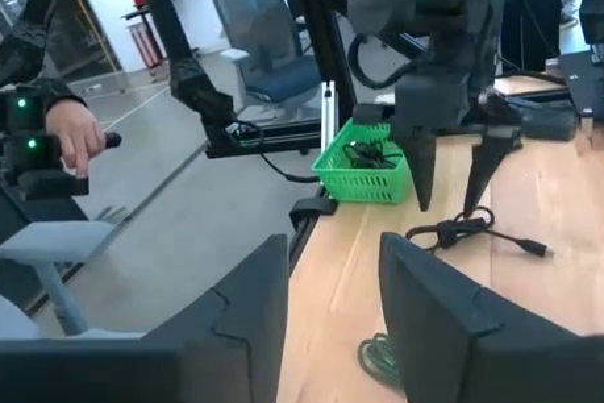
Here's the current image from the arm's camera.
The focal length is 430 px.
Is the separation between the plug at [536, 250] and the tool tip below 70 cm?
Yes.

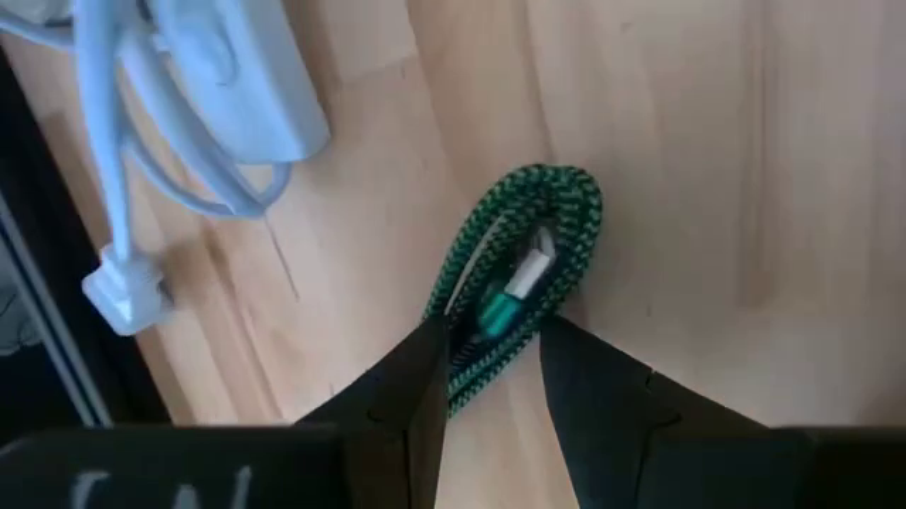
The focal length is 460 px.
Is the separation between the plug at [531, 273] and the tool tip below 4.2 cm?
Yes.

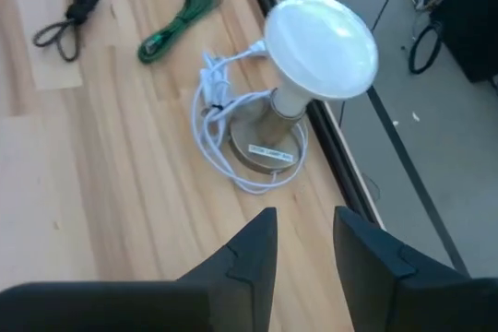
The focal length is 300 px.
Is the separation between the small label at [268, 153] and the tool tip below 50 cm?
Yes.

